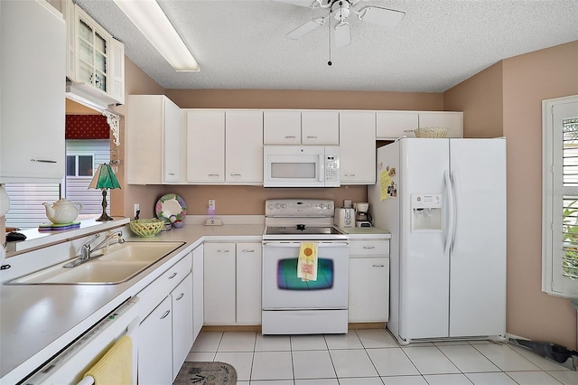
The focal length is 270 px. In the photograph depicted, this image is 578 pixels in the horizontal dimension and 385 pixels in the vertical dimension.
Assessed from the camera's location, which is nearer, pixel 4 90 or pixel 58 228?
pixel 4 90

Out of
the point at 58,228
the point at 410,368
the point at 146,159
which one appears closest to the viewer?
the point at 58,228

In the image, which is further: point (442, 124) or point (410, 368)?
point (442, 124)

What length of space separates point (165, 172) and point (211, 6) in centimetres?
140

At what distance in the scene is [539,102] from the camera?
7.68ft

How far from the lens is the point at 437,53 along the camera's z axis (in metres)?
2.34

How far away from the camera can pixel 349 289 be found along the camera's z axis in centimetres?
257

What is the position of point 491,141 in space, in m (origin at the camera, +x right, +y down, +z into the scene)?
(1.77, -0.45, 2.38)

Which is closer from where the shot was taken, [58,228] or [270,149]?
[58,228]

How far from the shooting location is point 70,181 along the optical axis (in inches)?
132

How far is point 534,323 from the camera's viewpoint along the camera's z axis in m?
2.33

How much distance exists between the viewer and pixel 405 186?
2354 mm

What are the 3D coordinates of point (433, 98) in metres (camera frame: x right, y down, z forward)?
(1.74, -1.13, 3.29)

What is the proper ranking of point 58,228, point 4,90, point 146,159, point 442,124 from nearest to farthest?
point 4,90
point 58,228
point 146,159
point 442,124

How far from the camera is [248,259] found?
253 cm

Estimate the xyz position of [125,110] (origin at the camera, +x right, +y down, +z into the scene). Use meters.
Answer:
(-1.42, -0.71, 2.36)

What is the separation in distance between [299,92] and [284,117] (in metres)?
0.52

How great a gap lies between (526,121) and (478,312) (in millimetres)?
1720

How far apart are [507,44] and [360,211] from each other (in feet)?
6.21

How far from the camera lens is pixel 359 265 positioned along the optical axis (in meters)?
2.59

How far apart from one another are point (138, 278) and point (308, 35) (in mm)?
1983

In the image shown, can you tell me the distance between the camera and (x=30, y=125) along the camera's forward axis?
1119mm

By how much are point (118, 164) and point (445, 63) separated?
10.1ft
